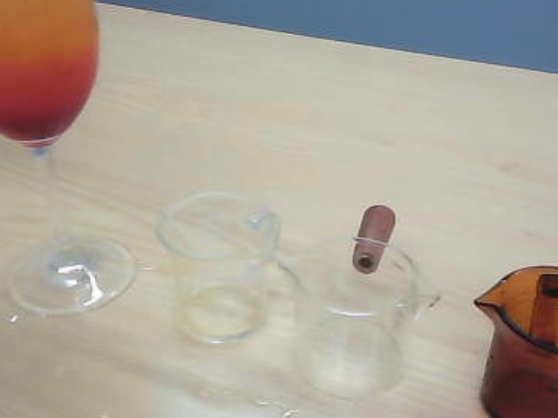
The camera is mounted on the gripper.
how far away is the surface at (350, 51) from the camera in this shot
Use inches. 28.3 inches
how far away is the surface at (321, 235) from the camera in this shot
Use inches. 17.7 inches
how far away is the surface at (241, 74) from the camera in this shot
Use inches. 26.4 inches
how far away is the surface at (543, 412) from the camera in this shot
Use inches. 11.9 inches
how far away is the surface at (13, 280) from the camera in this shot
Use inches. 16.0 inches
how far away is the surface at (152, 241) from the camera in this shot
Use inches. 17.5 inches
